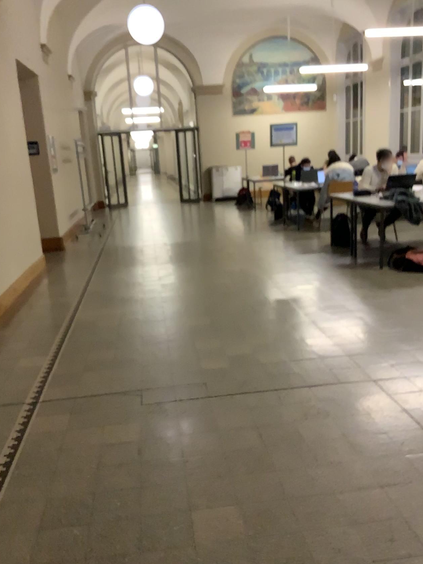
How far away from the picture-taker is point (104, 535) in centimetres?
204

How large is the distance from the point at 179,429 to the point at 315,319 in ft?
6.08

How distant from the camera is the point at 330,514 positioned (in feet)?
6.76

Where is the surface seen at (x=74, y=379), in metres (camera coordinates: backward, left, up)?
(-3.47, 0.89, -0.63)

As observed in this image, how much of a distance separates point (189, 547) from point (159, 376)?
155 cm

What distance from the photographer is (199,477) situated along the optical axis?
7.72 ft

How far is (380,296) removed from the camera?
4706mm

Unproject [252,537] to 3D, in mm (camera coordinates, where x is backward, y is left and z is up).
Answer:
(-1969, -149, -935)

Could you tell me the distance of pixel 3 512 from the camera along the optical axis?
7.28 feet

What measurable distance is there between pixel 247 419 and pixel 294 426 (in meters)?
0.26

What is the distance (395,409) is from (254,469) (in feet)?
2.91

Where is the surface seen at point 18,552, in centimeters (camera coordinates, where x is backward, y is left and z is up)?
(-198, 71, -100)

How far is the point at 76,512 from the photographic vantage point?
217cm

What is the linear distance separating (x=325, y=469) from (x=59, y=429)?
1401mm

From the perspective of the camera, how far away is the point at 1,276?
486cm

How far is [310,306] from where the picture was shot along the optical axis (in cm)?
458

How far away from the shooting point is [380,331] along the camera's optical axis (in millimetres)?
3897

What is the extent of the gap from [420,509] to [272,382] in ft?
4.22
